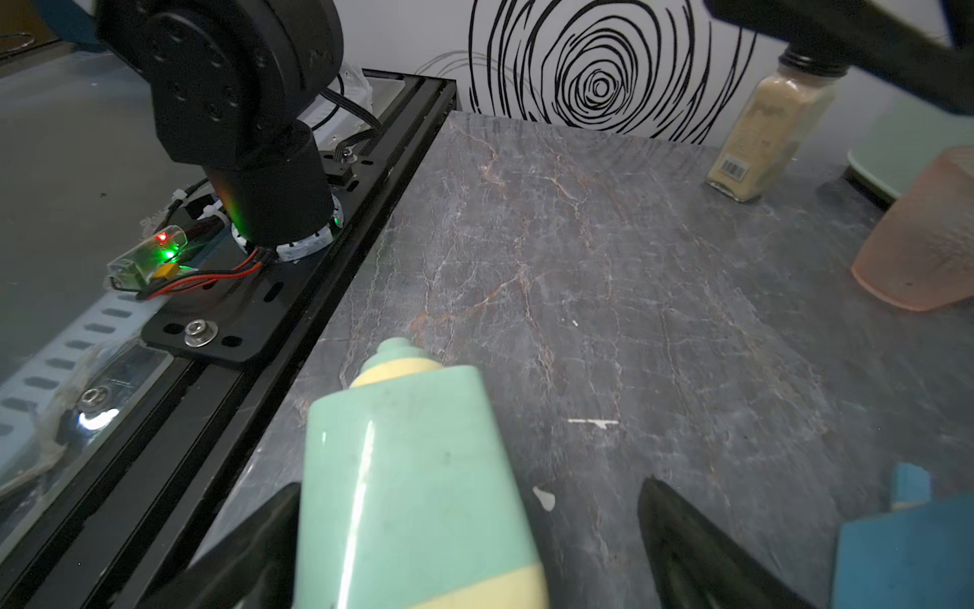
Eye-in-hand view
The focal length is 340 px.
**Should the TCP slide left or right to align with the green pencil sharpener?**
left

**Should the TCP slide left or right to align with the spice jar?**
right

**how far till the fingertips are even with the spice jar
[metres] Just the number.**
0.237

